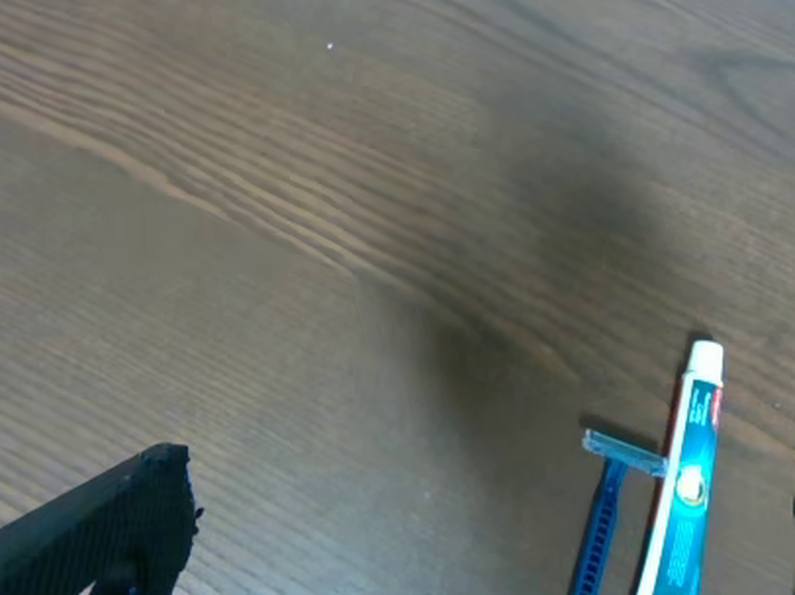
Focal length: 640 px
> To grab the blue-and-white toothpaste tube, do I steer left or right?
right
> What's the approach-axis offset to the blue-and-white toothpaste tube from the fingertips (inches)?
5.4in
